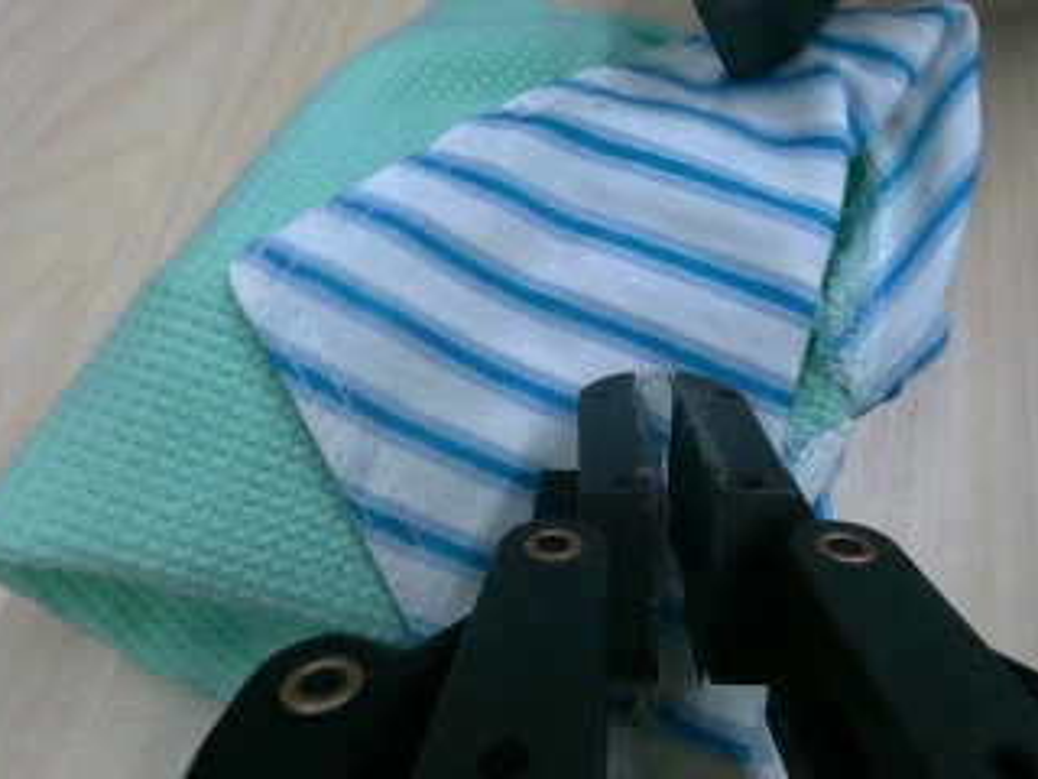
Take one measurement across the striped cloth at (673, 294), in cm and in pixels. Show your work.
True size: about 10.9 cm
Edge pixels: (308, 422), (970, 191)
Size in the image = sqrt((970 - 308)^2 + (422 - 191)^2) = 701 px
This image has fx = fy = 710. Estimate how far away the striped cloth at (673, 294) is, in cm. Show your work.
Depth = focal length * true size / size in the image = 710 * 10.9 / 701 = 11.0 cm
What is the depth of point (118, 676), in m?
0.117
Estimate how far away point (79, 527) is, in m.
0.102
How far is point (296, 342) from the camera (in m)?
0.092
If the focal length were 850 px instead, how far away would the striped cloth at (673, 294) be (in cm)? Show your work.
Depth = focal length * true size / size in the image = 850 * 10.9 / 701 = 13.2 cm
